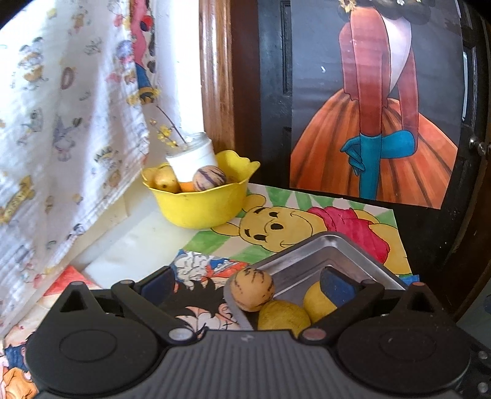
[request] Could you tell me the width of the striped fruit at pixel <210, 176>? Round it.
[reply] 2 inches
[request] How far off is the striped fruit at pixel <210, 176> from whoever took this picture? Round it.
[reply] 13 inches
